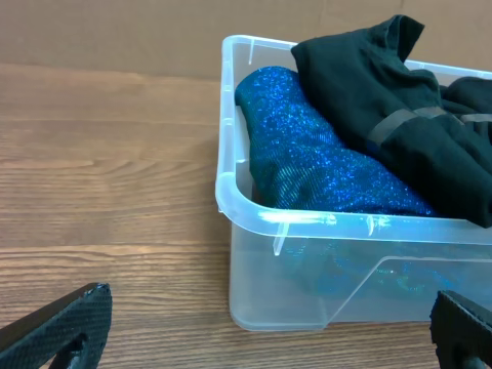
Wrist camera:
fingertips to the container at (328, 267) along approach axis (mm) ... 81
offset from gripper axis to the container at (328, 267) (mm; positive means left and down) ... -34, 54
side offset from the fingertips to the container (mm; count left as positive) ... -34
